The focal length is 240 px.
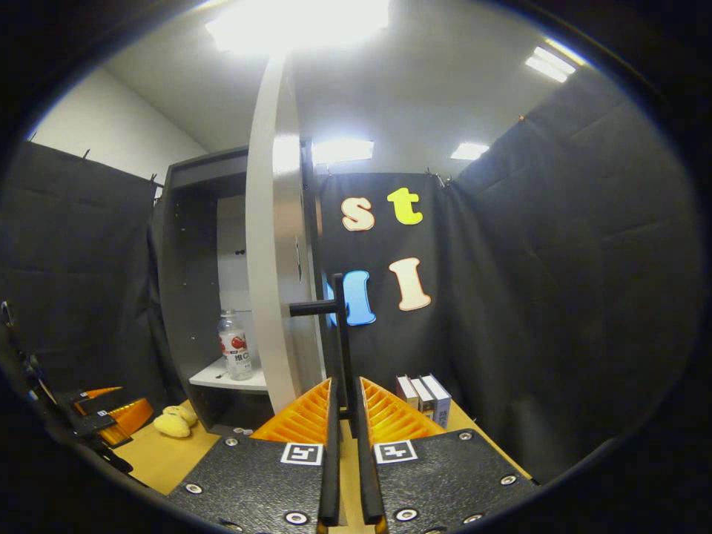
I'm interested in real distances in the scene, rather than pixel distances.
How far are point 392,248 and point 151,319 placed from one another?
55.42 inches

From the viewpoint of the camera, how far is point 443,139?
2567mm

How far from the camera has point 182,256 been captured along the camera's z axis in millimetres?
503

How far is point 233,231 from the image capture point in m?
0.717

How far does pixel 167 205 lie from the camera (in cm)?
43.3

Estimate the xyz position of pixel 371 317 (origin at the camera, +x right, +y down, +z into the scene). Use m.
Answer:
(0.077, 0.282, 1.138)

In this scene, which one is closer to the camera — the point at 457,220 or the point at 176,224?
the point at 176,224

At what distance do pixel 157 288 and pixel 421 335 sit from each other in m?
1.440

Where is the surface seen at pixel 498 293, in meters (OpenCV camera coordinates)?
(0.620, 0.124, 0.888)

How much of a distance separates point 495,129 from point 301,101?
2338 mm

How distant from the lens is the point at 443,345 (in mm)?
1098

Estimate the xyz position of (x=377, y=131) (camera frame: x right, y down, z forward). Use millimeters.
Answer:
(284, -1851, 2426)

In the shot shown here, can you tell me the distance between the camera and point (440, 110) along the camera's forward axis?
6.260ft

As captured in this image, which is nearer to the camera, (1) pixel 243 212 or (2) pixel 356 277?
(1) pixel 243 212

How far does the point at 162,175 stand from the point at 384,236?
5.898 feet

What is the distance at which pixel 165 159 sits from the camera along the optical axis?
147.4 cm

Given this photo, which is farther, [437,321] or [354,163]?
[354,163]

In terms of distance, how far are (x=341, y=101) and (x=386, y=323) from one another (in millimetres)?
2287

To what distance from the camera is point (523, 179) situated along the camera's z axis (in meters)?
0.680

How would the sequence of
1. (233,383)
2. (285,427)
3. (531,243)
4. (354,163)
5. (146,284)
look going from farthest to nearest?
(354,163) → (146,284) → (531,243) → (233,383) → (285,427)

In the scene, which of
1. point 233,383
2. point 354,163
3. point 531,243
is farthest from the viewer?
point 354,163

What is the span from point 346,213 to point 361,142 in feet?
6.608

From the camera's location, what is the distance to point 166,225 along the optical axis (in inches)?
16.96
